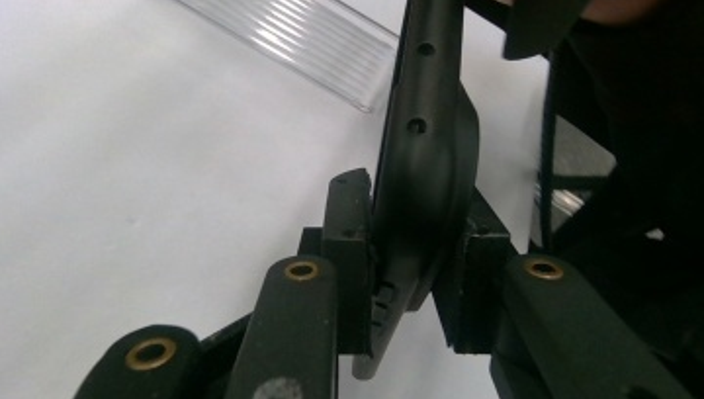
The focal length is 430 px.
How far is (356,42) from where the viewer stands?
0.377m

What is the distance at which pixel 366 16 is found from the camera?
1.307 ft

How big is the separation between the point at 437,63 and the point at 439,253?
0.038 m

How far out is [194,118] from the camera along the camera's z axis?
27.8 centimetres

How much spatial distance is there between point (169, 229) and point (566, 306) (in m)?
0.220

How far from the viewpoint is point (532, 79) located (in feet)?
1.507

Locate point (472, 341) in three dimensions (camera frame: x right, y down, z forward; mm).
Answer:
(24, 28, 84)

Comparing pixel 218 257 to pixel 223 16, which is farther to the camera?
pixel 223 16

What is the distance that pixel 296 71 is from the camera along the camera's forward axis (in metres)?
0.333

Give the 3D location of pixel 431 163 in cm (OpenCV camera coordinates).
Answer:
(1.5, -0.7, 7.9)

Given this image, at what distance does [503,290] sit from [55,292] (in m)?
0.214

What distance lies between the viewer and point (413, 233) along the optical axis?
8.3 cm

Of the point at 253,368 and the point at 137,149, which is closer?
the point at 253,368

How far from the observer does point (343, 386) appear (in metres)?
0.231

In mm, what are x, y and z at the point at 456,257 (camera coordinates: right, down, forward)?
(21, 11, 84)

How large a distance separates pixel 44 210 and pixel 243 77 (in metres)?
0.155

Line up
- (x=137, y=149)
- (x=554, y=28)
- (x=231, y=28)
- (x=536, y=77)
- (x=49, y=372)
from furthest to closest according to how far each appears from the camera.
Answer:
1. (x=536, y=77)
2. (x=231, y=28)
3. (x=137, y=149)
4. (x=49, y=372)
5. (x=554, y=28)

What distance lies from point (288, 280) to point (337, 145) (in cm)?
24.9

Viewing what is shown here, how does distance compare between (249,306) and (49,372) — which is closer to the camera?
(49,372)

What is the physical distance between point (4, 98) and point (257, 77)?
0.496 ft

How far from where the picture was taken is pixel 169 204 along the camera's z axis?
9.59 inches

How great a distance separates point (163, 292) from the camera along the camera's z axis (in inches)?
8.65

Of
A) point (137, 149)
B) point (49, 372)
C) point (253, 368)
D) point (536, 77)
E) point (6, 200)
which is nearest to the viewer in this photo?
point (253, 368)
